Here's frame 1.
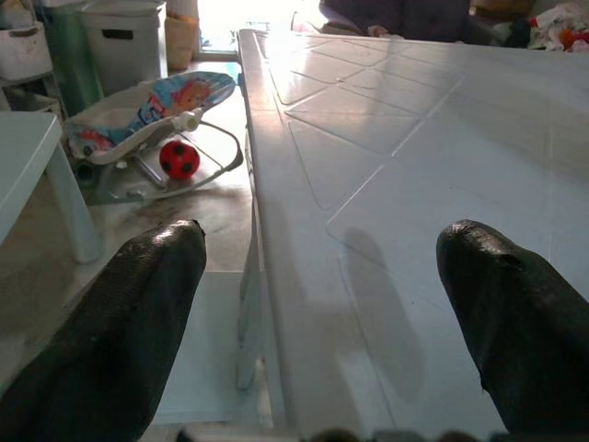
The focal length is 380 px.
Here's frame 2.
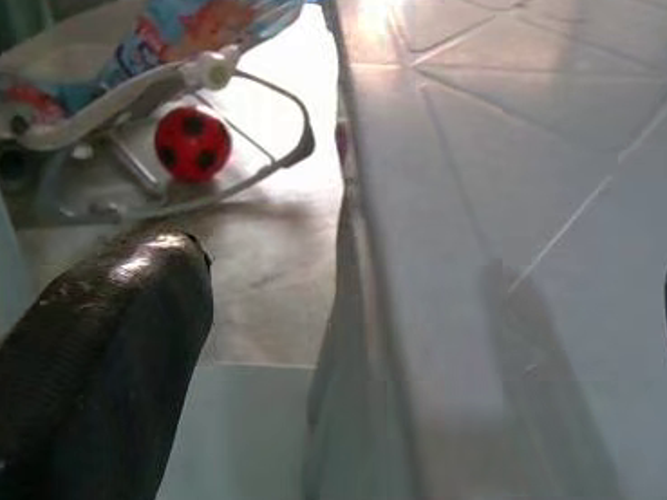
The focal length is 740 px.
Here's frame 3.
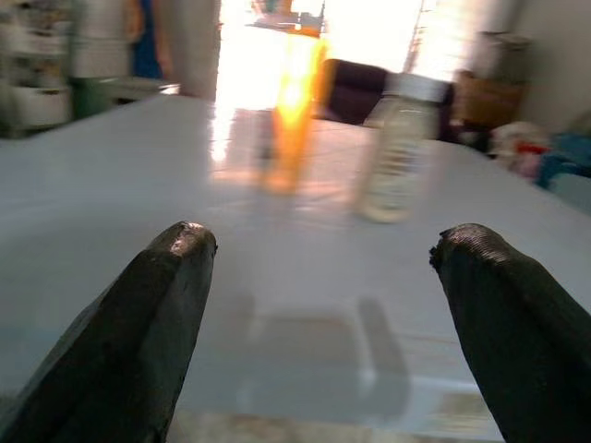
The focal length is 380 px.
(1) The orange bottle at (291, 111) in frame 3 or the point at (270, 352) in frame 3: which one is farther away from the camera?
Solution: The orange bottle at (291, 111) in frame 3.
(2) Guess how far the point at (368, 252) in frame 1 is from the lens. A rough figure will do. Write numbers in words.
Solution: Eighteen centimetres.
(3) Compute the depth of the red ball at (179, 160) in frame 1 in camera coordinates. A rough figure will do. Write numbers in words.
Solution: One hundred thirty-one centimetres.
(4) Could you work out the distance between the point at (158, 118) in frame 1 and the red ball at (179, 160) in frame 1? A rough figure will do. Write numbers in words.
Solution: Twenty centimetres.
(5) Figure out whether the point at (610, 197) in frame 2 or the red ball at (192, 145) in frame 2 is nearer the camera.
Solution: The point at (610, 197) in frame 2.
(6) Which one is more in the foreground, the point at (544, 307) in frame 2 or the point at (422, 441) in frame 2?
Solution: The point at (422, 441) in frame 2.
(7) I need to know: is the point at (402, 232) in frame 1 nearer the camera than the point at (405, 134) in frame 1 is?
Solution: Yes.
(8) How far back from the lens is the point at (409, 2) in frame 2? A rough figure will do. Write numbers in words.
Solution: Forty centimetres.
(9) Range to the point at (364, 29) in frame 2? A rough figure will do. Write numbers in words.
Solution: Thirty-six centimetres.
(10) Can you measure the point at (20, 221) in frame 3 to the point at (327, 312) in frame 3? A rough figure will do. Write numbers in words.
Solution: Twenty-one centimetres.
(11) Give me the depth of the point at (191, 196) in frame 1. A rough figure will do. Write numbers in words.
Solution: One hundred thirty-two centimetres.
